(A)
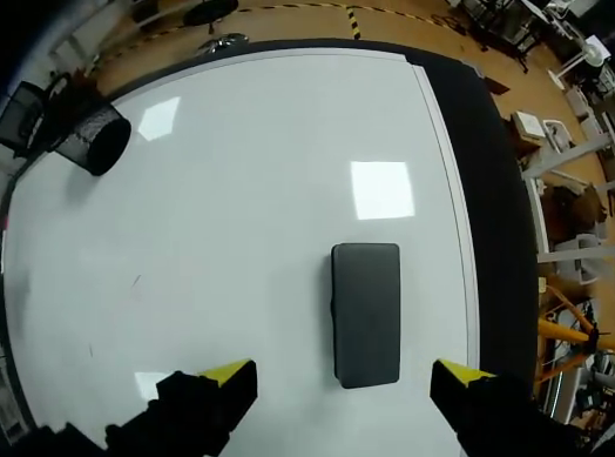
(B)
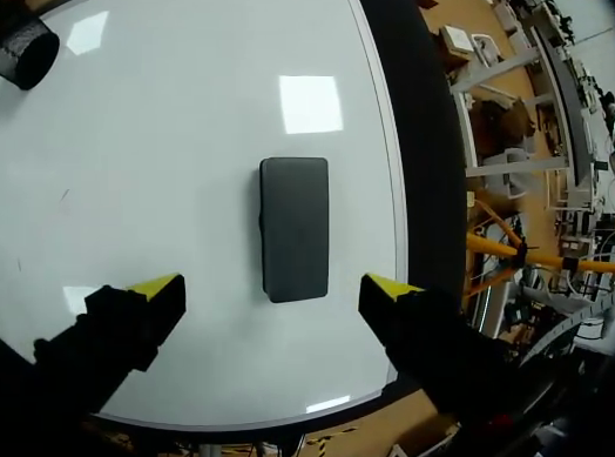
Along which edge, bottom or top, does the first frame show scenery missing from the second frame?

top

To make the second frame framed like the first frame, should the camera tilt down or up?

up

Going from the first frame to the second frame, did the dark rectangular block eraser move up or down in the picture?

up

